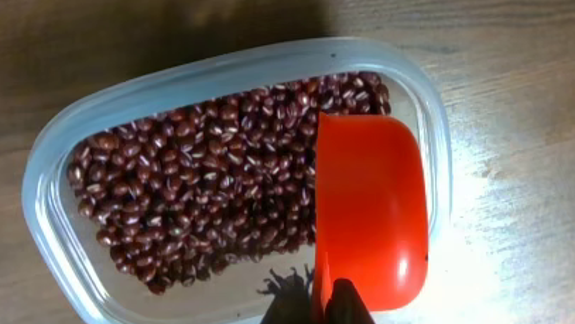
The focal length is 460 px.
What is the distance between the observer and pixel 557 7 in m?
0.241

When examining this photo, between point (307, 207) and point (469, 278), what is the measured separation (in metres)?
0.168

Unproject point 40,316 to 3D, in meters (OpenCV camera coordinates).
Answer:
(-0.141, 0.088, 0.281)

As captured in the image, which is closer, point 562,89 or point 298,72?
point 298,72

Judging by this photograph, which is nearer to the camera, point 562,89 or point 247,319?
point 247,319

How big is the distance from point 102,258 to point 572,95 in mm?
275

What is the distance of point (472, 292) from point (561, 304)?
0.089 m

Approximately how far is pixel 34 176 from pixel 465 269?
272mm

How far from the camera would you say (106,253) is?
205mm

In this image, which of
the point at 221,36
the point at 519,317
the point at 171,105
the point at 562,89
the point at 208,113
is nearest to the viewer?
the point at 171,105

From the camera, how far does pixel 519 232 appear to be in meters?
0.312

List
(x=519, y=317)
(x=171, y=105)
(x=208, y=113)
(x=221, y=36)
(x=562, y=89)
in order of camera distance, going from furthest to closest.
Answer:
(x=519, y=317)
(x=562, y=89)
(x=221, y=36)
(x=208, y=113)
(x=171, y=105)

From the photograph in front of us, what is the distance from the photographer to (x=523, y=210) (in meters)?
0.304

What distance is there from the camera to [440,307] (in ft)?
1.092

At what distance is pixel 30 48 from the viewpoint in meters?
0.214

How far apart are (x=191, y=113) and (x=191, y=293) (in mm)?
89

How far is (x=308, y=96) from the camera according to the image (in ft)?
0.674

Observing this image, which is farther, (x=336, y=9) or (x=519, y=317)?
(x=519, y=317)

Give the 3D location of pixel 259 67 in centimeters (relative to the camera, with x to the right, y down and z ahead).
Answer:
(-1.0, -3.3, 16.0)

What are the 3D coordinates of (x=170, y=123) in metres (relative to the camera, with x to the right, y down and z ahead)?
(-0.048, -0.016, 0.194)

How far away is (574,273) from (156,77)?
0.342 metres

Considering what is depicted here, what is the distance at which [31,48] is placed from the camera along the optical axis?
8.41 inches

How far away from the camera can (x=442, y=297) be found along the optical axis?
1.079 feet
